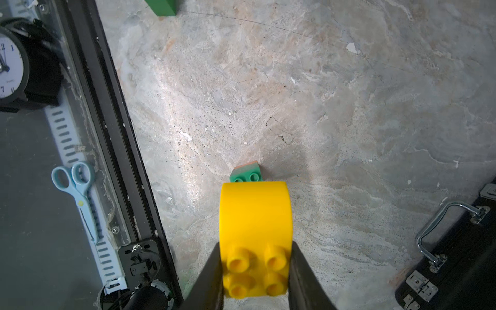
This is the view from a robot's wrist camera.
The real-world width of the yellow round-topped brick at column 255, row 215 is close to 3.2cm.
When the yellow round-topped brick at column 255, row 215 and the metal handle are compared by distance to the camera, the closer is the yellow round-topped brick.
